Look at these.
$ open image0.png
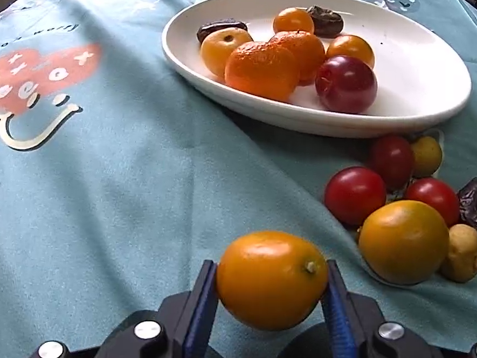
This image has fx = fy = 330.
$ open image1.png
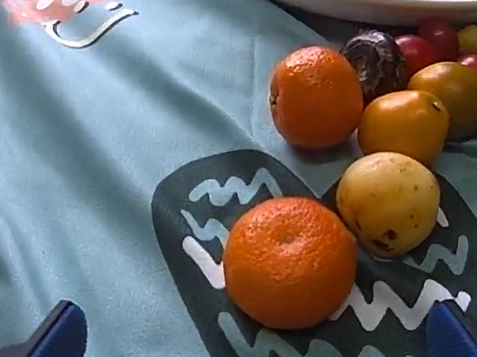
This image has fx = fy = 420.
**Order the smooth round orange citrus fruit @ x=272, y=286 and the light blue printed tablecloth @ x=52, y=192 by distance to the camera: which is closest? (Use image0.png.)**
smooth round orange citrus fruit

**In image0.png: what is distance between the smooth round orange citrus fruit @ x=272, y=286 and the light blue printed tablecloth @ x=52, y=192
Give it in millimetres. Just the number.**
141

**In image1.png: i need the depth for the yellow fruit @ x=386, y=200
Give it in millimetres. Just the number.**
139

